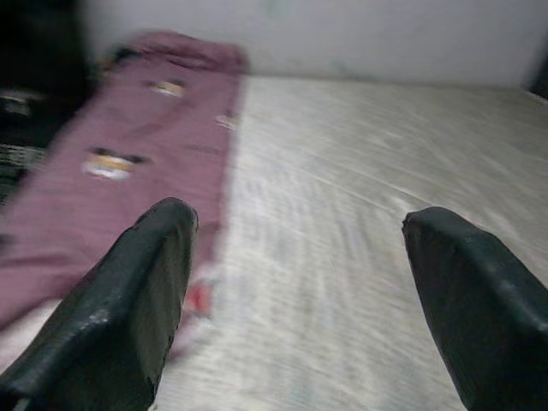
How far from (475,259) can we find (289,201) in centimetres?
68.0

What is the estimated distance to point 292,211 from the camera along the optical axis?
727 mm

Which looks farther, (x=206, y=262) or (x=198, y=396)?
(x=206, y=262)

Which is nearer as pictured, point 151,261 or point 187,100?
point 151,261

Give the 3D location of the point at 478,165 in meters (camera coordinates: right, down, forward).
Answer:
(0.548, -0.097, 0.939)

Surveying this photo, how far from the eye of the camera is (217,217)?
66.6 centimetres

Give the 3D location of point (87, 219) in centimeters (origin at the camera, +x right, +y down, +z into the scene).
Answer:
(-34.2, 3.3, 63.4)

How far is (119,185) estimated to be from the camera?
0.733 metres

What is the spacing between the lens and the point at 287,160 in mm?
886

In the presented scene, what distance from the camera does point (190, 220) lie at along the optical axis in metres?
0.095

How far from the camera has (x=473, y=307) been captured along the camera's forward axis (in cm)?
6.9

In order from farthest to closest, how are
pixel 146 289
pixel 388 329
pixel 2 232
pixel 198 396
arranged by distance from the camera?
pixel 2 232 > pixel 388 329 > pixel 198 396 > pixel 146 289

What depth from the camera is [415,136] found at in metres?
1.052

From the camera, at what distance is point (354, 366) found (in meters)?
0.469

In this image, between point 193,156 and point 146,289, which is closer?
point 146,289

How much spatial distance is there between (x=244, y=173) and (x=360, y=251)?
33.3 cm

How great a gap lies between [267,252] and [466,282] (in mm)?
563

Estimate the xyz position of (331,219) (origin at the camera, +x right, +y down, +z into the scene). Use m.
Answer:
(0.116, 0.037, 0.713)

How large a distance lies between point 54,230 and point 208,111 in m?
0.558

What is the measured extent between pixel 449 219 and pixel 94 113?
105.5cm

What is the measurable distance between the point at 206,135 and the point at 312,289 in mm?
527

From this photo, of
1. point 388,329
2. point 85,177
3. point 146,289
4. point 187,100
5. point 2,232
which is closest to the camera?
point 146,289

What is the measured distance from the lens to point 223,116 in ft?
3.313
